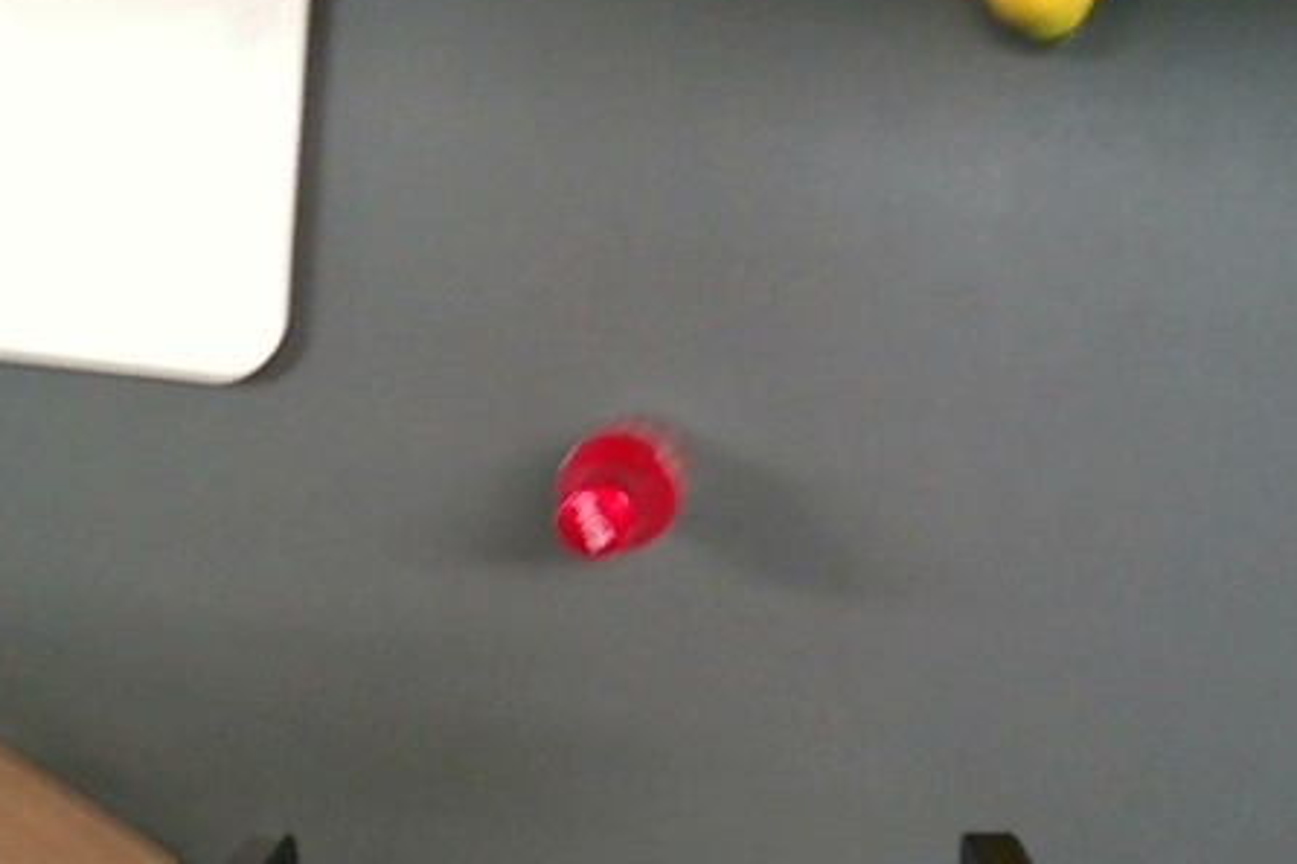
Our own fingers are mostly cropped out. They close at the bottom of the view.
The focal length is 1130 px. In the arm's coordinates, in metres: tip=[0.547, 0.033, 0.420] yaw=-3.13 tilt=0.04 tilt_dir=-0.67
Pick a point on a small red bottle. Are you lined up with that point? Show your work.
Small red bottle: pixel (620, 475)
Spot straight below the gripper: (703, 487)
Offset right in the picture ≈ -0.028 m
Offset up in the picture ≈ 0.023 m
Picture right, in the arm's axes = (cos(yaw), sin(yaw)) = (cos(-3.13), sin(-3.13)) = (-1.000, -0.012)
Picture up, in the arm's axes = (-sin(yaw), cos(yaw)) = (0.012, -1.000)
Move = offset right × picture right + offset up × picture up = -0.028 × (-1.000, -0.012) + 0.023 × (0.012, -1.000) = (0.028, -0.023) m
Target = tip + move = (0.547, 0.033) + (0.028, -0.023) = (0.575, 0.010) m
Distance to move = √(0.028² + (-0.023)²) = 0.036 m
Lined up (within 0.02 m)? 0.036 ≥ 0.02, so no
